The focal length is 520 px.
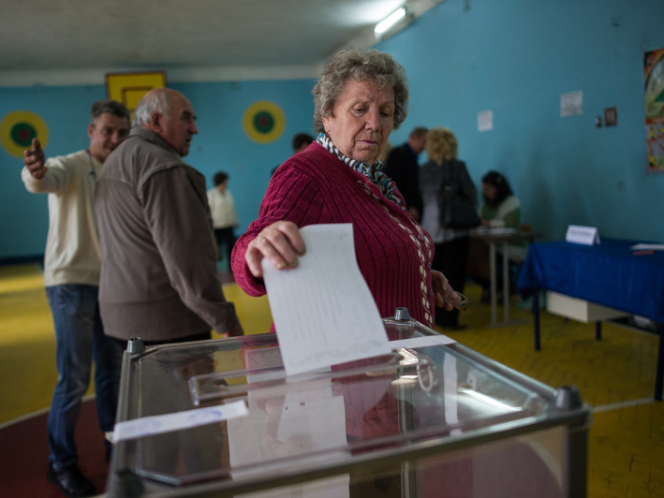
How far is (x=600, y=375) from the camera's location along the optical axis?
319cm

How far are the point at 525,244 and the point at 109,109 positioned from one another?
3834mm

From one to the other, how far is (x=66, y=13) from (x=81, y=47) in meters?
1.83

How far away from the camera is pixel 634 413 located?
267cm

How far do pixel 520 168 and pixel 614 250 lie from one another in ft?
7.12

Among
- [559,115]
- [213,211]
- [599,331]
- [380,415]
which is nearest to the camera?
[380,415]

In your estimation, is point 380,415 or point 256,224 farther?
point 256,224

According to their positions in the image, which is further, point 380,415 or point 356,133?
point 356,133

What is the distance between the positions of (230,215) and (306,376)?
7552 millimetres

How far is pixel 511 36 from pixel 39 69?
28.6 feet

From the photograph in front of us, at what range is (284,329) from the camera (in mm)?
641

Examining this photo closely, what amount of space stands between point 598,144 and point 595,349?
167cm

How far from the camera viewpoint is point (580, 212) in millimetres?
4545

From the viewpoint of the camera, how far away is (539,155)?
196 inches

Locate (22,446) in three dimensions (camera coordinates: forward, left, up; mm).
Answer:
(2643, 1567, -1004)

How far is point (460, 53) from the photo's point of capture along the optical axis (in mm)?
6140

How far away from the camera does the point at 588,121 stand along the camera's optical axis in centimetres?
429

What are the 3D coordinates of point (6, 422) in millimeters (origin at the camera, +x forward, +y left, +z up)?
(2968, 1857, -990)

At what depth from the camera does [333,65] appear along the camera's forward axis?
128 centimetres

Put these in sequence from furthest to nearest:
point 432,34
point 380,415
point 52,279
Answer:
point 432,34 → point 52,279 → point 380,415

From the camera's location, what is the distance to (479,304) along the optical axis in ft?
17.1

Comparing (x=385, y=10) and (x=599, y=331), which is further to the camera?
(x=385, y=10)

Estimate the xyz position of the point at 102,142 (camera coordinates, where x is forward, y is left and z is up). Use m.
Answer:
(2.39, 1.05, 0.49)
